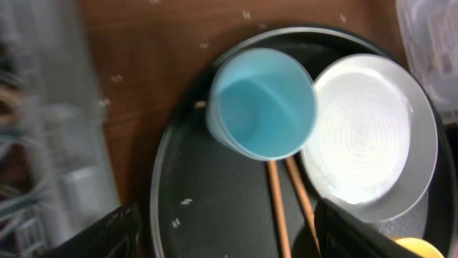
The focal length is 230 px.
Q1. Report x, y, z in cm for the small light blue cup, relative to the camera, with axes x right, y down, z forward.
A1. [4.2, -2.7, 18.3]

